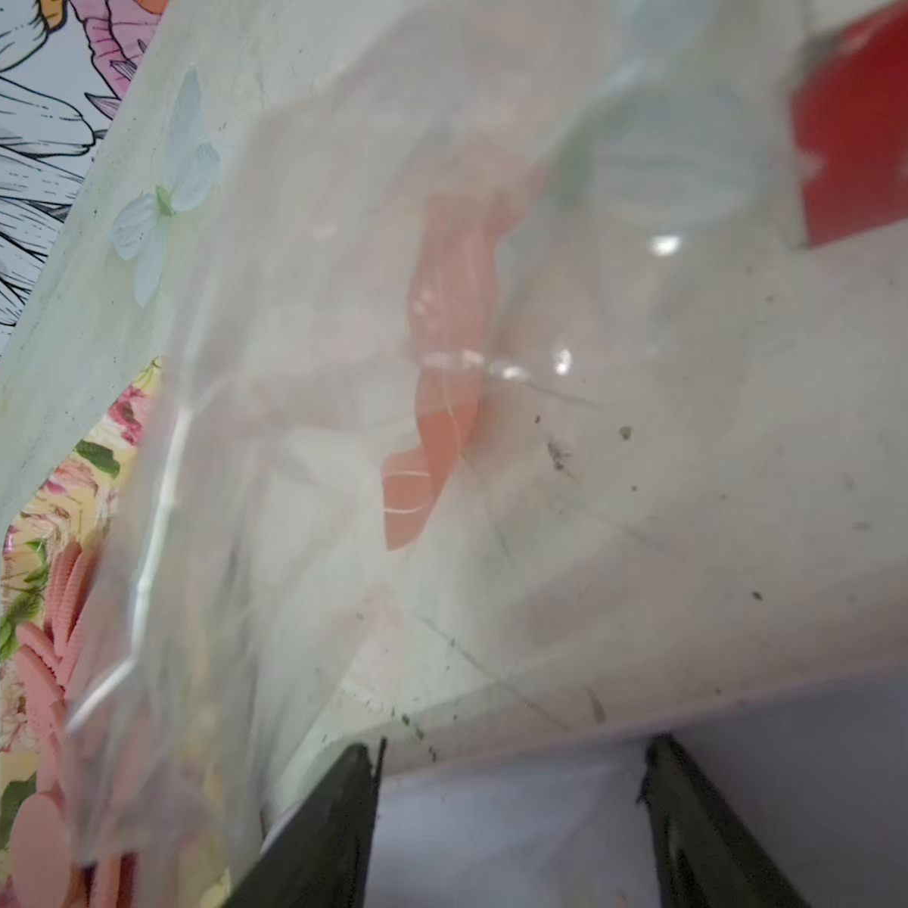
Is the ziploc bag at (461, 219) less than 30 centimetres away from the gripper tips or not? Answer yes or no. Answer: yes
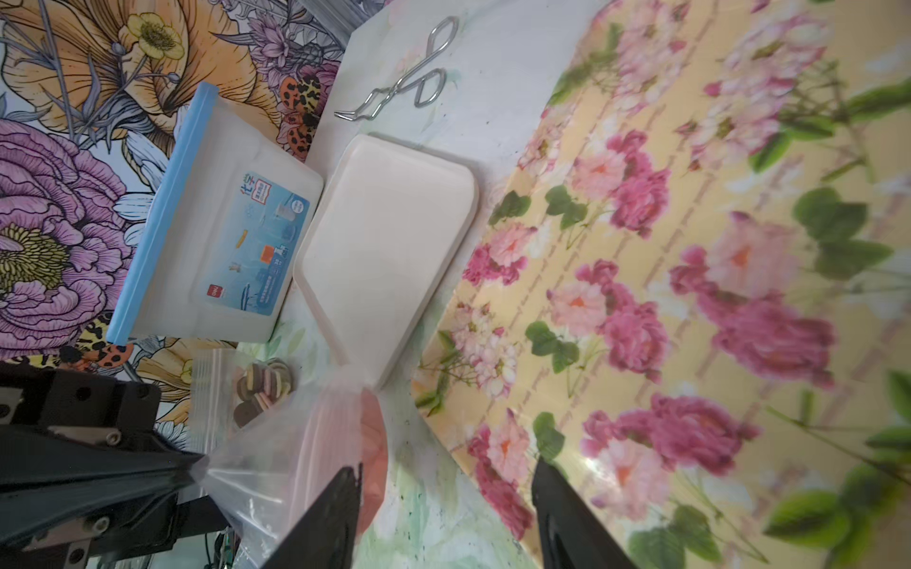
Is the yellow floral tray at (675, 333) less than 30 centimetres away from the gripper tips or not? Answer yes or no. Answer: yes
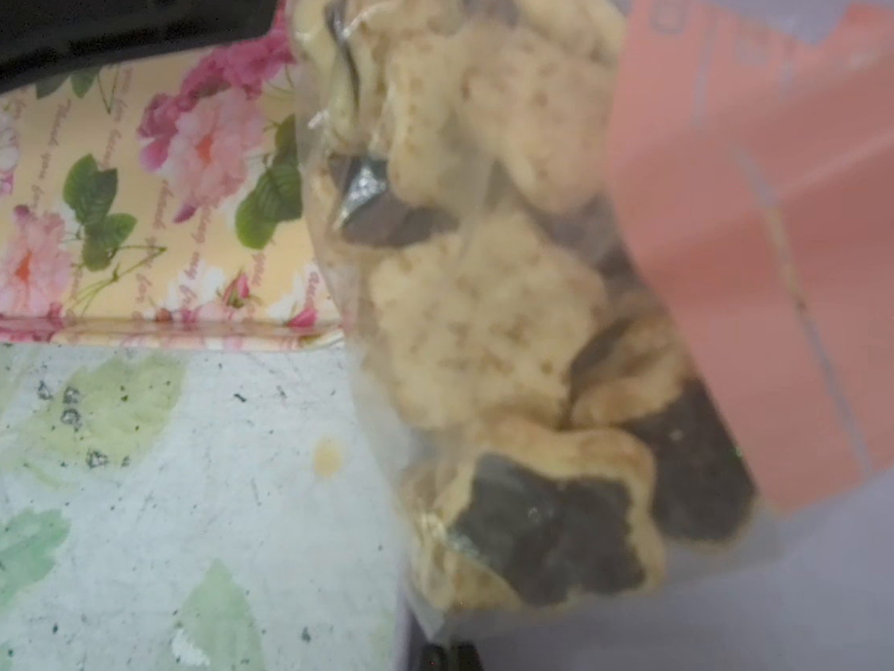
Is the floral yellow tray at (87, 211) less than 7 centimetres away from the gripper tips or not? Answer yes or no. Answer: no
